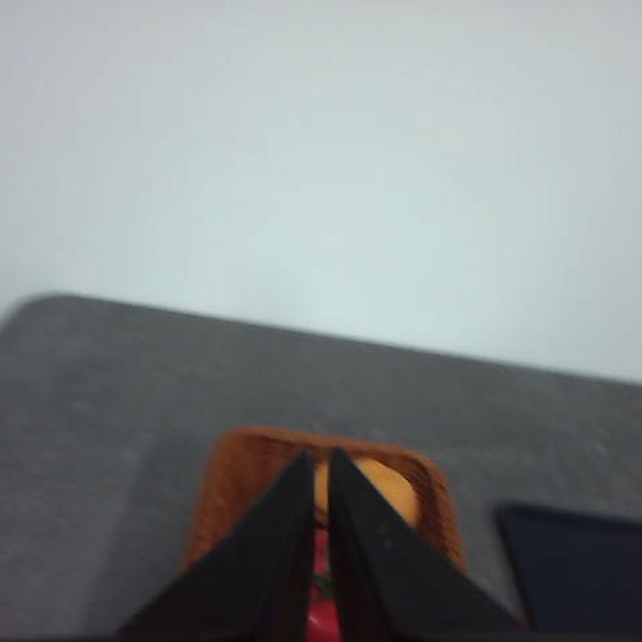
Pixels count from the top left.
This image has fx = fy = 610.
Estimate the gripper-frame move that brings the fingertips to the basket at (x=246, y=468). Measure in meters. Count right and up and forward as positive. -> (-0.064, -0.225, 0.333)
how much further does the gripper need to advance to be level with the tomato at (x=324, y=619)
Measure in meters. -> 0.175
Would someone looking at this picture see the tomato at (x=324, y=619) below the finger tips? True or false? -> true
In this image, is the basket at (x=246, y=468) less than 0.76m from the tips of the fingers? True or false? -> true
